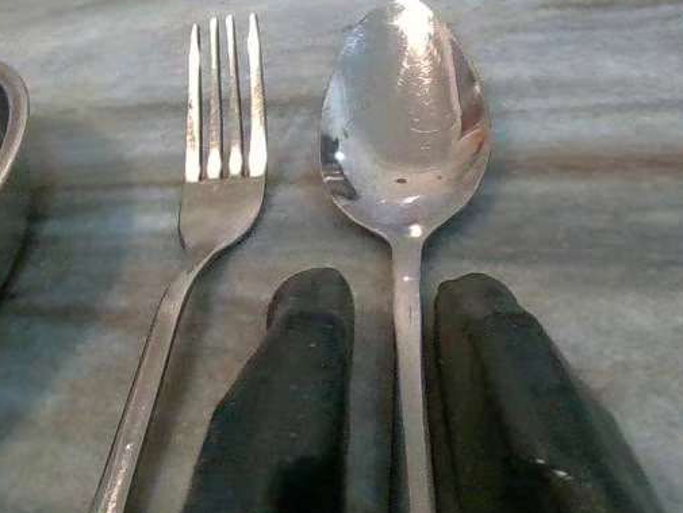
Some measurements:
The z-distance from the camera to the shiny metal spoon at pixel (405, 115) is 13.2 cm.
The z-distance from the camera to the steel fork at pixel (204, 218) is 12.9 cm.
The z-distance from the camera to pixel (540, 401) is 6.7 cm.
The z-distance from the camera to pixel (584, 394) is 7.3 cm.
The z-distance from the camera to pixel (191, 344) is 10.7 cm.
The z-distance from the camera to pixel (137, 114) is 16.9 cm.
